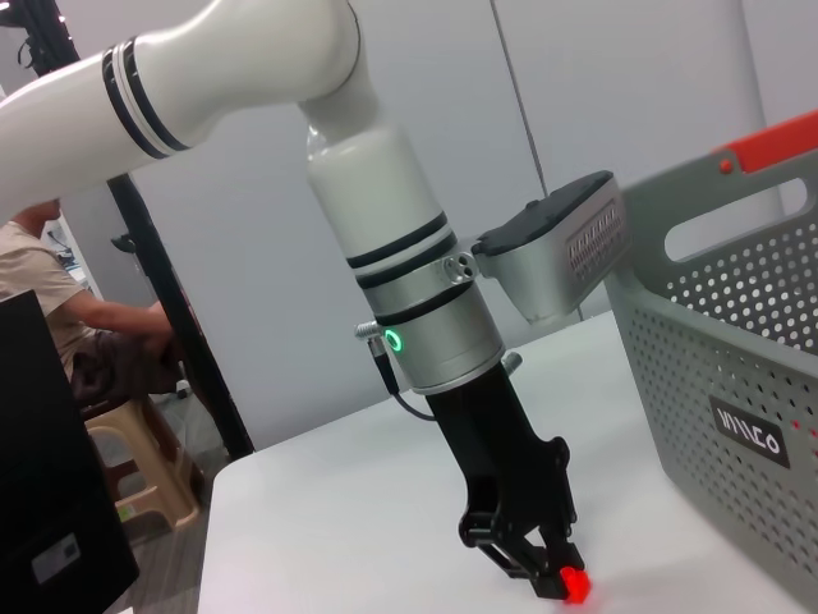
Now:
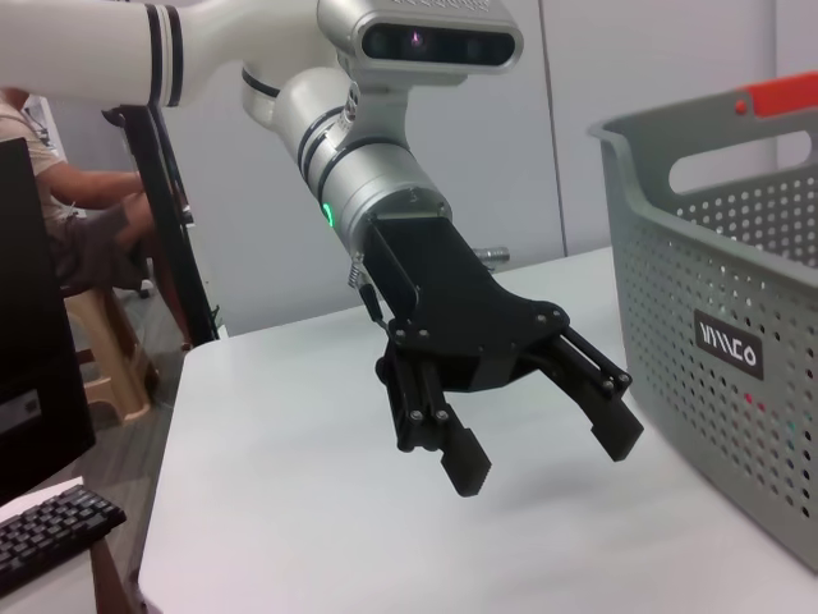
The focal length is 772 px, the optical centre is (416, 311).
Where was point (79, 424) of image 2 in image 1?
[121, 559]
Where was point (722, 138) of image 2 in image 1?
[713, 200]
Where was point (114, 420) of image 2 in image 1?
[165, 528]
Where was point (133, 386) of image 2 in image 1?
[180, 491]
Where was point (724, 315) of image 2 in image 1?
[739, 401]
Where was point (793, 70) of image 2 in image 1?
[779, 106]
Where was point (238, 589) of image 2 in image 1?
out of view
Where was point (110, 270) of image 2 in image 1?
[144, 379]
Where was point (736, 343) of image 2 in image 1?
[757, 430]
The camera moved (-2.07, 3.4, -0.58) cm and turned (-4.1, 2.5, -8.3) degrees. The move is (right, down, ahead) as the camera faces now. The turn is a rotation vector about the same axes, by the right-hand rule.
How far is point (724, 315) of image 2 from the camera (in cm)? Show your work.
Same point in image 1: (739, 401)
Lens distortion: small
Without the rotation = (739, 401) rotated by (4.1, -2.5, 8.3) degrees = (686, 387)
Parallax in y = 387 − 315 = 72 px
Pixels from centre = 387 − 311 = 76 px
Depth = (focal length × move down − pixels from centre × move ahead) ÷ parallax = (772 × 3.4 − 76 × (-0.58)) ÷ 72 = (2624.8 − (-44.08)) ÷ 72 = 2668.88 ÷ 72 = 37.1 cm
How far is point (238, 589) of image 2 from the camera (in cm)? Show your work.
Same point in image 1: out of view, so can't triangulate
Estimated depth ≈ 44.1 cm
